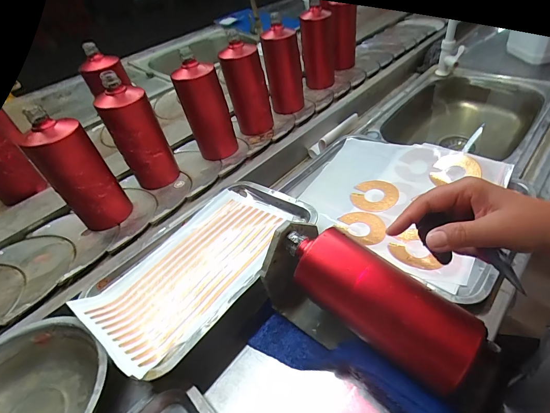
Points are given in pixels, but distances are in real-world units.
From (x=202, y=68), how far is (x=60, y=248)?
0.404 m

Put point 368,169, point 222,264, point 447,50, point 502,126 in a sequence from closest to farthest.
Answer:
point 222,264 → point 368,169 → point 502,126 → point 447,50

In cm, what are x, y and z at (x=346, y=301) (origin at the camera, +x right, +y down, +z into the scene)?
(7.1, 9.4, 31.2)

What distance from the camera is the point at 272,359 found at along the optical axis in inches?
15.58

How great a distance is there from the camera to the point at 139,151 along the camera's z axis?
0.622 meters

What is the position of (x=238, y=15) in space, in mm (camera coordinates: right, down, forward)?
(-214, -1150, 1983)

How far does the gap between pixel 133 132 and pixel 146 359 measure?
39.0cm

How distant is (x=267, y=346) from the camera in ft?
1.338

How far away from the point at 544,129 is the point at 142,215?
31.31 inches

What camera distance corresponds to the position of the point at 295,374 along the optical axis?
375mm

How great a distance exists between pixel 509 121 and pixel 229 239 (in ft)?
2.478

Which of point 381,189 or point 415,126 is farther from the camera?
point 415,126

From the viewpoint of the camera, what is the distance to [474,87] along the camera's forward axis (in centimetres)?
89.4

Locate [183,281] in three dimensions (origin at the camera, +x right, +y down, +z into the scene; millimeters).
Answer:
(-122, 102, 452)

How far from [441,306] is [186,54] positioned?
0.600m

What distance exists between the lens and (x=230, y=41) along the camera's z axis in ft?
2.242

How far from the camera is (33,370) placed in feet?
1.448

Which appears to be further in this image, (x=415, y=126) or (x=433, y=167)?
(x=415, y=126)

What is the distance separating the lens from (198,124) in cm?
69.3

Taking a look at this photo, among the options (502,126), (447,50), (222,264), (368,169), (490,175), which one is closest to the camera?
(222,264)

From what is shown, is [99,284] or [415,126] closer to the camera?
[99,284]

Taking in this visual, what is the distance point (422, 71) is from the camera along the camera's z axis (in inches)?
34.33

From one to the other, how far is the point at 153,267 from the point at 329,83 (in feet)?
2.145
